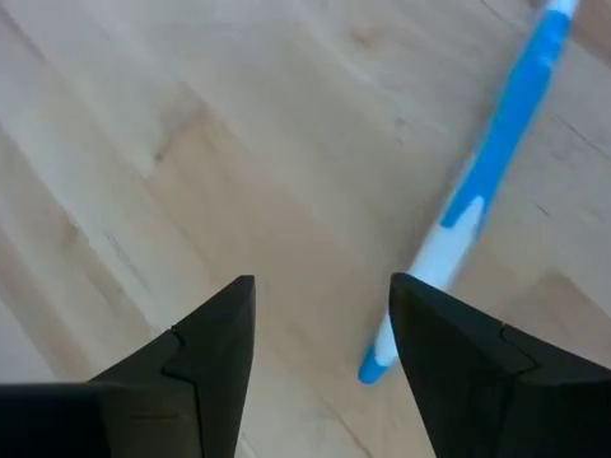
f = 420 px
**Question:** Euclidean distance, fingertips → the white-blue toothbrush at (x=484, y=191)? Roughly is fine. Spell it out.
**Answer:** Five centimetres

